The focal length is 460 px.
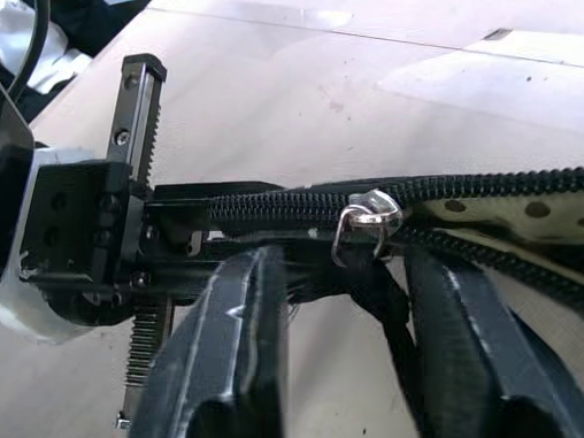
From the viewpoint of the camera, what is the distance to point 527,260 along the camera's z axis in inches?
3.19

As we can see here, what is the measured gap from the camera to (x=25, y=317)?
133 mm

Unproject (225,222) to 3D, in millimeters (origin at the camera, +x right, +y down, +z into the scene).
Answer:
(-17, 1, 120)

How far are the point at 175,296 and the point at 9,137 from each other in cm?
6.3

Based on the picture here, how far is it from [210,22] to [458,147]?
1.044 ft

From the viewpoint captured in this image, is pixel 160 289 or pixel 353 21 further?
pixel 353 21

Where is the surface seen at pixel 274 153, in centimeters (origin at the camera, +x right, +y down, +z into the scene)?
(-1.0, -3.8, 26.5)

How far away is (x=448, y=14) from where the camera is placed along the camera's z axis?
26.0 cm

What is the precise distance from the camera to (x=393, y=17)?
287 millimetres

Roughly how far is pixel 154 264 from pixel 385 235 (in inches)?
2.73

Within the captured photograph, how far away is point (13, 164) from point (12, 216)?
0.015 meters

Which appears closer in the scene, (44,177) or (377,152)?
(44,177)

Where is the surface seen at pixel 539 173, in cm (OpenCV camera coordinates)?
(4.4, -0.8, 8.0)

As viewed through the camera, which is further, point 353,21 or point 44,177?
point 353,21

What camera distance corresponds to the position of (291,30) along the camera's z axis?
0.344 meters

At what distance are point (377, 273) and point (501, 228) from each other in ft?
0.087

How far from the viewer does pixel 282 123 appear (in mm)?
278

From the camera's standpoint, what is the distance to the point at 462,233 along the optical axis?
8.8 cm

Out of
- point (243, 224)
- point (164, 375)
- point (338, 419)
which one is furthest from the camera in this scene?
point (338, 419)

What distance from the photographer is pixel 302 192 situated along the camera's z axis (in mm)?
109

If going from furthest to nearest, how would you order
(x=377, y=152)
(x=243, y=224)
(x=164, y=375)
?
(x=377, y=152) → (x=243, y=224) → (x=164, y=375)

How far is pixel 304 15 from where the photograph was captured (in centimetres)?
35.0

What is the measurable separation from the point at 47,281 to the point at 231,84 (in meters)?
0.243
